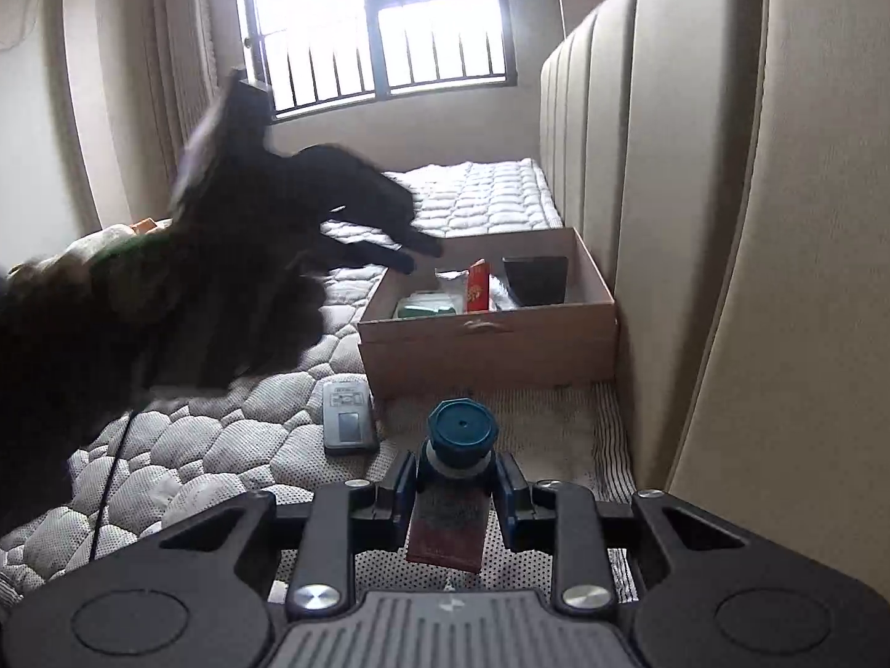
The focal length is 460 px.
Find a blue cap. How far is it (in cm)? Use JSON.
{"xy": [462, 431], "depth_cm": 11.9}
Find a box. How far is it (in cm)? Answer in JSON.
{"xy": [489, 345], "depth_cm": 34.8}
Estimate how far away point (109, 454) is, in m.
0.342
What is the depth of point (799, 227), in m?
0.109
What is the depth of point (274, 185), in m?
0.227
